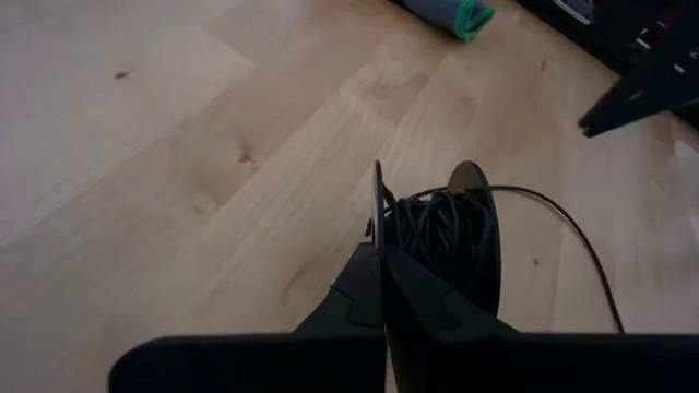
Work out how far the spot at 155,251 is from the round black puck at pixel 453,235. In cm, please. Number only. 11.3
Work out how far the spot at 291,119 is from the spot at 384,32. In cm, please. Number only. 13.7
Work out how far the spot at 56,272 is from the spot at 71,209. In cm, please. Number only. 2.5
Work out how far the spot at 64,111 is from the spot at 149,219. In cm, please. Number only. 6.4
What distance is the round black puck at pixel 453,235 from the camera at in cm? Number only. 12.3
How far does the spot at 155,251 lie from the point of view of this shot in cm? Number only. 13.7
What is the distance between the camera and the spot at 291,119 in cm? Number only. 19.8
